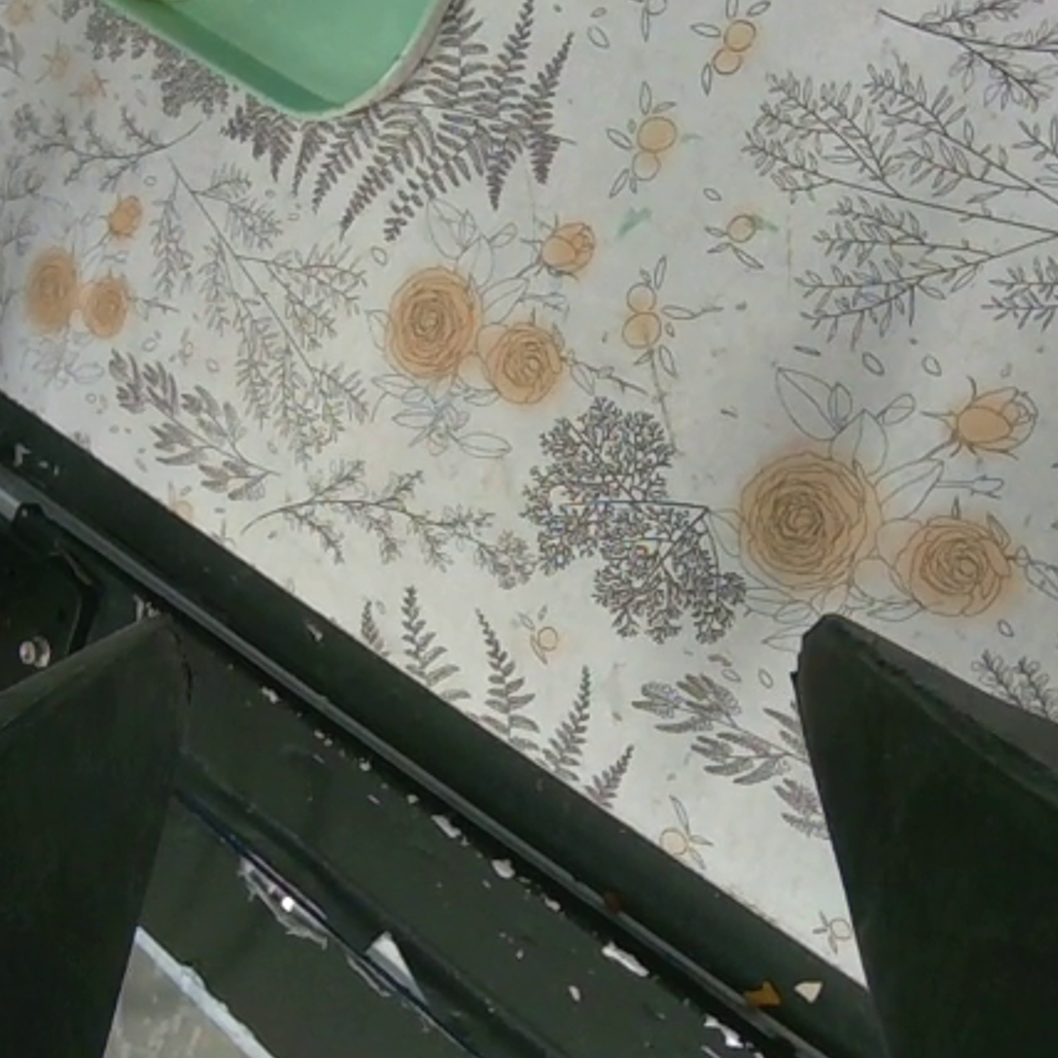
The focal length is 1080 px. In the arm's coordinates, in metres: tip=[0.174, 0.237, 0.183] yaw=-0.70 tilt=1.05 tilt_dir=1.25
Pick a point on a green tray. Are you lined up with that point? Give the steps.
Green tray: pixel (313, 21)
Spot straight below the gripper: (840, 602)
Error right in the picture ≈ -0.188 m
Error up in the picture ≈ 0.217 m
Picture right, in the arm's axes = (cos(yaw), sin(yaw)) = (cos(-0.70), sin(-0.70)) = (0.765, -0.644)
Picture up, in the arm's axes = (-sin(yaw), cos(yaw)) = (0.644, 0.765)
Move = error right * picture right + error up * picture up = -0.188 * (0.765, -0.644) + 0.217 * (0.644, 0.765) = (-0.004, 0.287) m
New position = tip + move = (0.174, 0.237) + (-0.004, 0.287) = (0.170, 0.524) m
Distance to move = sqrt((-0.004)^2 + 0.287^2) = 0.287 m
Lined up (within 0.02 m)? 0.287 >= 0.02, so no
